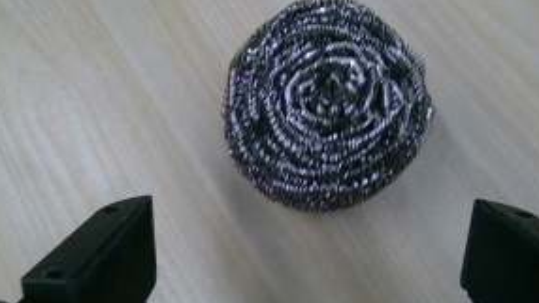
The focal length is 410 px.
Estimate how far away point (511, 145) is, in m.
0.141
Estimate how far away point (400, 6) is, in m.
0.150
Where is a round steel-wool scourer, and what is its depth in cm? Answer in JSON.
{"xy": [326, 104], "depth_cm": 10.6}
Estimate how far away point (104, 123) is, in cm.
15.0
